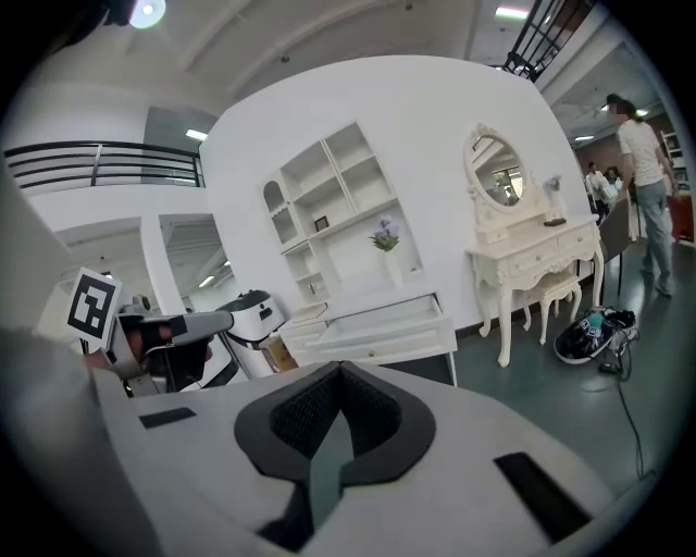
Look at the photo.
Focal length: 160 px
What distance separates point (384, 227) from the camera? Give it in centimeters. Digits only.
80.7
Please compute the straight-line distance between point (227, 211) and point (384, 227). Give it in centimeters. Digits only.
194.2
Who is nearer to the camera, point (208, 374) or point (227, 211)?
point (208, 374)
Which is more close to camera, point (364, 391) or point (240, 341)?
point (364, 391)
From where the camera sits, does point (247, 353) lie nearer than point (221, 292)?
Yes
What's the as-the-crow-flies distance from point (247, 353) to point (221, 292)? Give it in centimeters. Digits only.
495.7
